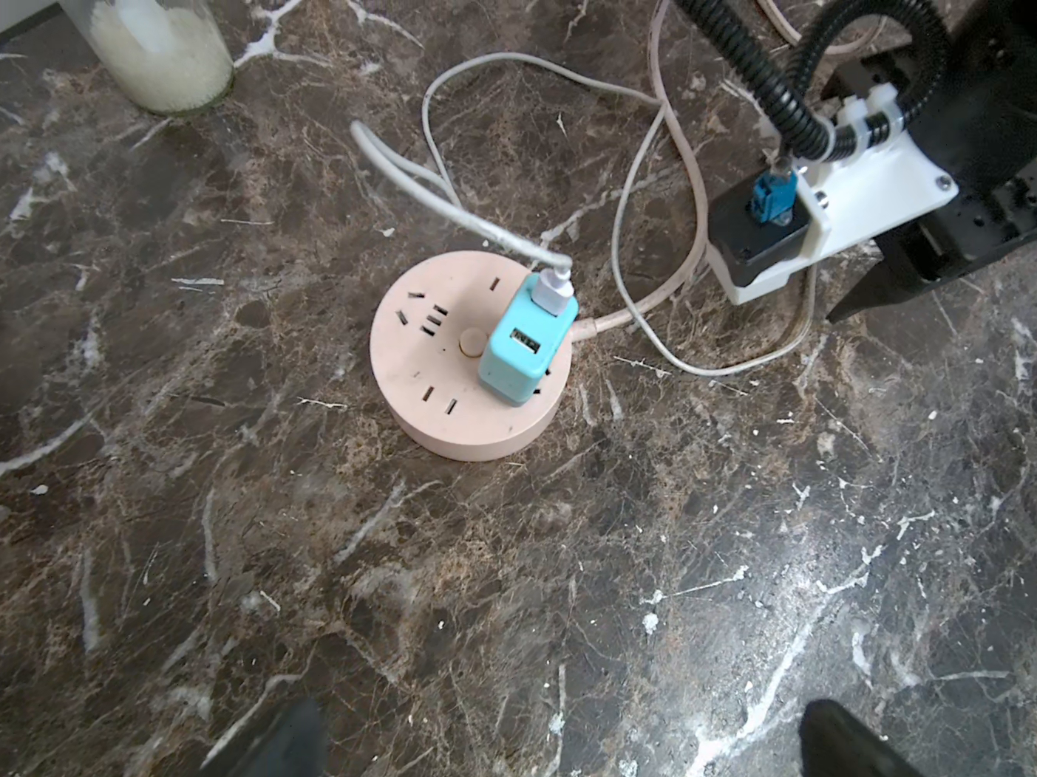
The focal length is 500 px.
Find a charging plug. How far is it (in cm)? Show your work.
Position in the image: (530, 334)
Edges: (498, 324), (554, 356)
Size in the image = √((554 − 498)² + (356 − 324)²) = 64 px
Actual size ≈ 2.6 cm
Distance = focal length × actual size ÷ size in the image = 500 × 2.6 ÷ 64 = 20.3 cm
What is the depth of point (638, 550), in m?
0.264
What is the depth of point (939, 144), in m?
0.200
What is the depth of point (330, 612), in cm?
23.7
